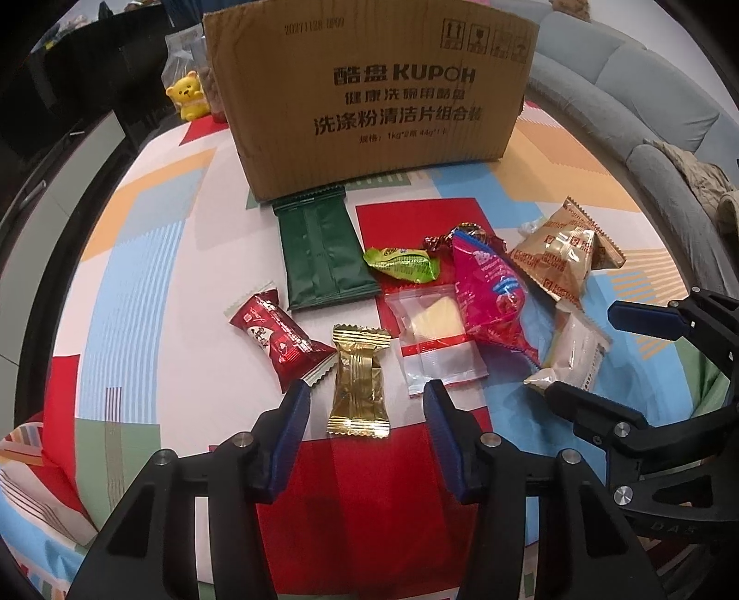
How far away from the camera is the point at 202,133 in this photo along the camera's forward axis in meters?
0.281

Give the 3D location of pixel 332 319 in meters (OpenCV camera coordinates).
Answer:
(-0.019, 0.003, 0.158)

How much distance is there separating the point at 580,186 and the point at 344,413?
330mm

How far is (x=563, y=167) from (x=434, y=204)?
0.206 m

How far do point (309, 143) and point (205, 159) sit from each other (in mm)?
177

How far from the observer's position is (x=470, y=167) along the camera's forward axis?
223 mm

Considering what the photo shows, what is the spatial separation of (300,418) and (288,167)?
15.9 cm

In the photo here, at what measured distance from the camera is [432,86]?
0.464 ft

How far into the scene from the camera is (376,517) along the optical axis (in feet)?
0.366

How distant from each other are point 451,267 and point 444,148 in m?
0.116

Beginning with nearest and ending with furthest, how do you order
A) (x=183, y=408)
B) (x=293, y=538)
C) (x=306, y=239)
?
(x=293, y=538) < (x=183, y=408) < (x=306, y=239)

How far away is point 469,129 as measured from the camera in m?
0.184

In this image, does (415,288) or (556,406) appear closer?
(556,406)

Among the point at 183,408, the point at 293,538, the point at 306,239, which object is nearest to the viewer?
the point at 293,538

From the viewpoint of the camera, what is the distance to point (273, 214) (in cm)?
19.6

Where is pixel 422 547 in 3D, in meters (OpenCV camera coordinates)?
(0.028, 0.115, 0.103)

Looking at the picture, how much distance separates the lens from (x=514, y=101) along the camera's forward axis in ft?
0.530

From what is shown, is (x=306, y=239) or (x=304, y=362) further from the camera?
(x=306, y=239)

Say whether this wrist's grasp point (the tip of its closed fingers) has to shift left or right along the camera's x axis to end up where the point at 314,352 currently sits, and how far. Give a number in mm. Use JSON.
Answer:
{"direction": "left", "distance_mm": 25}

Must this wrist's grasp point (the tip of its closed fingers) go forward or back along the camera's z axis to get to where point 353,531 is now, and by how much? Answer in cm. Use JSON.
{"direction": "back", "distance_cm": 2.2}

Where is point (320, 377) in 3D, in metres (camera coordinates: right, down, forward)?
(-0.023, 0.032, 0.138)

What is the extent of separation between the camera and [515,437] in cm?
12.6

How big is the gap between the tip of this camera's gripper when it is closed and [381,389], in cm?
1.1

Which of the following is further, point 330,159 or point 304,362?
point 330,159

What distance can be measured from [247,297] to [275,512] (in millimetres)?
121

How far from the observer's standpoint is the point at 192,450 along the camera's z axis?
123 millimetres

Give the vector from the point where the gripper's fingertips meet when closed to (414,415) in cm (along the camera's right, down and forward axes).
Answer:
(2.4, 1.6, 0.3)
